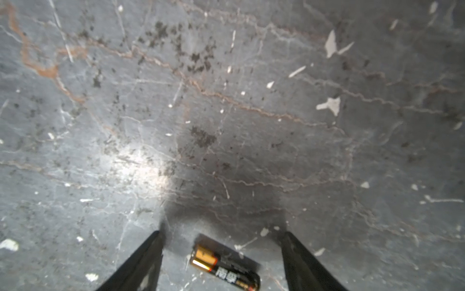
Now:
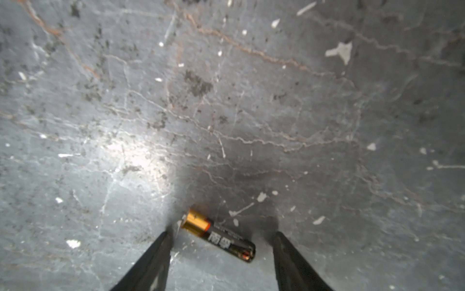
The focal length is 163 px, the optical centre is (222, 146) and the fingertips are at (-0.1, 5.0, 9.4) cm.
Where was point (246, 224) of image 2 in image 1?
[250, 257]
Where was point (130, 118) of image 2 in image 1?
[144, 167]
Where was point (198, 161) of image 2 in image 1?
[205, 202]
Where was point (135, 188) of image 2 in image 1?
[148, 227]
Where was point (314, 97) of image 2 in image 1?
[308, 144]
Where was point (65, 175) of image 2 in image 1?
[86, 217]
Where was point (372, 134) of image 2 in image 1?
[365, 174]
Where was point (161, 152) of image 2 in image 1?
[171, 195]
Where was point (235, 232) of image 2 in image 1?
[241, 265]
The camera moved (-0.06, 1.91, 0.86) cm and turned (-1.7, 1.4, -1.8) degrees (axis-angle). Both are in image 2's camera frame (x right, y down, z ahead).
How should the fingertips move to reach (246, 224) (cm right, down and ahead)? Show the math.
Match in image 1: (250, 257)
Lens distortion: small, but non-square pixels can throw off triangulation
Depth by eye ≈ 9.4 cm
Right of the camera ≈ 1.4 cm
Down from the camera ≈ 4.2 cm
Offset = (right, down, depth) − fingertips = (1.4, 4.2, 9.4) − (-0.1, 5.0, 9.4) = (1.5, -0.8, 0.0) cm
Between the fingers? yes
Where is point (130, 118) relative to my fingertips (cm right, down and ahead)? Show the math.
Match in image 1: (144, 167)
Lens distortion: small
With the camera's turn undone = (144, 167) rotated by (1.7, -1.4, 1.8) degrees = (139, 160)
Parallax in y = 160 − 118 = 42 px
Pixels from centre = 160 − 146 = 14 px
Depth = (focal length × move down − pixels from centre × move ahead) ÷ parallax = (163 × 1.91 − 14 × 0.86) ÷ 42 = (311.33 − 12.04) ÷ 42 = 299.29 ÷ 42 = 7.1 cm
Right of the camera = (x − centre x) × depth ÷ focal length = (130 − 222) × 7.1 ÷ 163 = -4.0 cm
Down from the camera = (y − centre y) × depth ÷ focal length = (118 − 146) × 7.1 ÷ 163 = -1.2 cm
Offset = (right, down, depth) − fingertips = (-4.0, -1.2, 7.1) − (-0.1, 5.0, 9.4) = (-3.9, -6.2, -2.3) cm
Between the fingers? no
